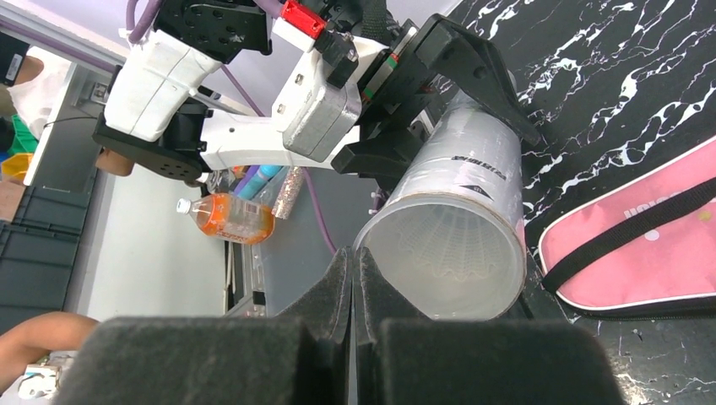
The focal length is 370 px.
Nudge the orange bottle at (228, 217) a little rightward in the picture: are the white shuttlecock at (447, 249) and the orange bottle at (228, 217) then closer together or further apart?
=> Closer together.
If the white shuttlecock at (447, 249)'s image x-coordinate (increasing rightward) were mistakenly reported using the orange bottle at (228, 217)'s, would the value be too large or too small?
=> Too small.
